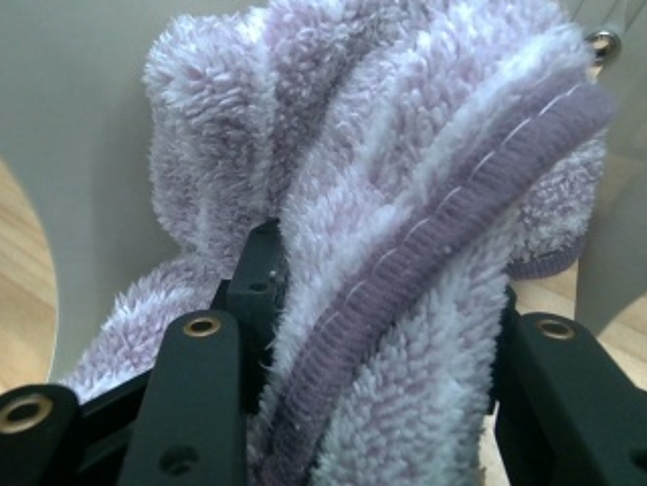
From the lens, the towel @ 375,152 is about 2.8 in away.
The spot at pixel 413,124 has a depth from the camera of 2.7 in.
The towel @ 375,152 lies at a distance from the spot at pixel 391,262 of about 0.7 in.
